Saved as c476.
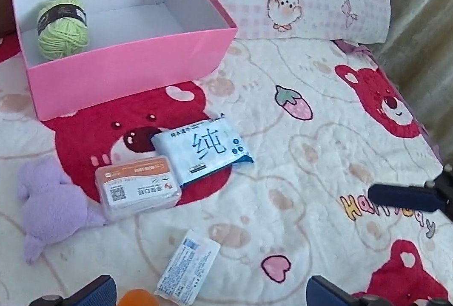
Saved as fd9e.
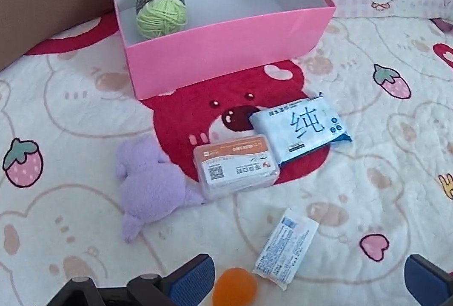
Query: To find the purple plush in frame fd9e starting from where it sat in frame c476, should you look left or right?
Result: Right.
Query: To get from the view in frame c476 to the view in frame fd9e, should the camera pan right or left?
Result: Left.
